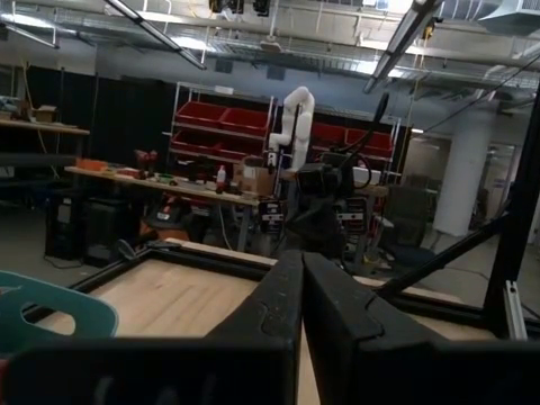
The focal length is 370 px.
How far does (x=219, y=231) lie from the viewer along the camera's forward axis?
3479 millimetres

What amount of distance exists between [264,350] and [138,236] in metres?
3.25

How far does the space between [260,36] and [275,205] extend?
4.50m

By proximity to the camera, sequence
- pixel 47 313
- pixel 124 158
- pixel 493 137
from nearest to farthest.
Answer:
pixel 47 313
pixel 124 158
pixel 493 137

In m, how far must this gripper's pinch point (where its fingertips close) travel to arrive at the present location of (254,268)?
0.73

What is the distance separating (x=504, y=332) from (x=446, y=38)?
4135 mm

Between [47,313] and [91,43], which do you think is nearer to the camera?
[47,313]

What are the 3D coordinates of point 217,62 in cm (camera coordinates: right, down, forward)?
(-71.7, -191.7, 499.8)

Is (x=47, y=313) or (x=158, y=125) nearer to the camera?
(x=47, y=313)

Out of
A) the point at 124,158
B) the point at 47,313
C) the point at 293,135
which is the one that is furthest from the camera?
the point at 124,158

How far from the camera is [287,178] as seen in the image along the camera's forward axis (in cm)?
260.2

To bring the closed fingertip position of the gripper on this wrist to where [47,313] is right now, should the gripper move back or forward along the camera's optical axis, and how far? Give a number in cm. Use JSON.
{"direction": "forward", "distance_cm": 39.3}

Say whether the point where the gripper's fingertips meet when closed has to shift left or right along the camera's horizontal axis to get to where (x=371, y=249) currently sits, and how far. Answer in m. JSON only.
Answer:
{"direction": "right", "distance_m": 0.930}

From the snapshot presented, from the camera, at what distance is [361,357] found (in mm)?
59

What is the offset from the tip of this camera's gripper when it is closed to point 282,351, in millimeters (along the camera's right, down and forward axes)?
(-10, -5, -72)

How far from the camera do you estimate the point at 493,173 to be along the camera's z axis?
15.445ft

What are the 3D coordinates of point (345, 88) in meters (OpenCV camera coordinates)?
(1.022, -1.539, 4.910)

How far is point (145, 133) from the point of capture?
151.53 inches

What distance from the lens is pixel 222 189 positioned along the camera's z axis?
3217 mm

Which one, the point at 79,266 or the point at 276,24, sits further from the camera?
the point at 276,24

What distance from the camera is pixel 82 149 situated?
3929 millimetres

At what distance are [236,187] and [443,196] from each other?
2.87 meters

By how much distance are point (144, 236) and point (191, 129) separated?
129.3 centimetres

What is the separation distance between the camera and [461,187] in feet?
15.03

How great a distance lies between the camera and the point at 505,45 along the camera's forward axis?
3.87m

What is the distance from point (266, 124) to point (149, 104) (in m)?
1.30

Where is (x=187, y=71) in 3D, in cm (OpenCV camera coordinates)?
(-113.8, -180.1, 501.8)
